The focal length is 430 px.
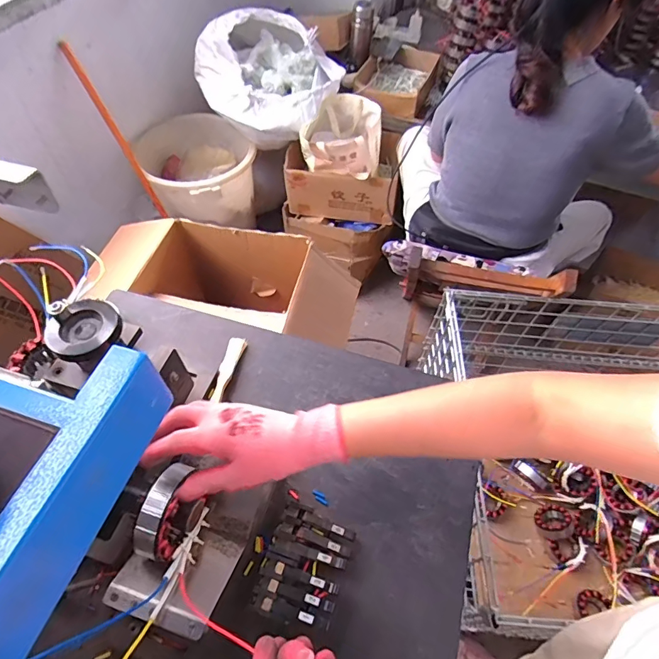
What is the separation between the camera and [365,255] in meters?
1.477

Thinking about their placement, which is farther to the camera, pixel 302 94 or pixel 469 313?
pixel 302 94

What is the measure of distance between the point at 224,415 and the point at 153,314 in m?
0.344

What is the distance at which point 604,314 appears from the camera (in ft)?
3.021

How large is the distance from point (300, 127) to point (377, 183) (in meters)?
0.282

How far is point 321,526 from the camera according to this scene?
47.6 cm

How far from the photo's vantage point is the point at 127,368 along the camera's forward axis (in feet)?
0.642

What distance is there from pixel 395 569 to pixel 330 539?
80mm

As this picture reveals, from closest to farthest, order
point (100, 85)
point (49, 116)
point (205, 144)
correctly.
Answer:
point (49, 116) → point (100, 85) → point (205, 144)

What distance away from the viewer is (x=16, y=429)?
0.582ft

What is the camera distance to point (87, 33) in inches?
48.17

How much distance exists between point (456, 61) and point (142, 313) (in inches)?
49.03

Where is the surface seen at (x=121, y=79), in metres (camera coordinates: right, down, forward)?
(-0.652, -0.784, 1.353)

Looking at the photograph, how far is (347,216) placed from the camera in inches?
57.11

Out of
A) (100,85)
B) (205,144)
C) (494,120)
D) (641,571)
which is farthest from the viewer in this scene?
(205,144)

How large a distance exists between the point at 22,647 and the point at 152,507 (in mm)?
226

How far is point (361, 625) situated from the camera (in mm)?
439

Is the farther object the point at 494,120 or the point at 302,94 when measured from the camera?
the point at 302,94

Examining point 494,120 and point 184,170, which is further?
point 184,170

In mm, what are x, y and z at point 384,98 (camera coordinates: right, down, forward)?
(167, -703, 1312)

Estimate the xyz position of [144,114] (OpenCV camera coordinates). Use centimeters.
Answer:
(-61.8, -72.1, 144.5)

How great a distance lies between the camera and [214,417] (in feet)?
1.239

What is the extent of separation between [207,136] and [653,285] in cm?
157.9
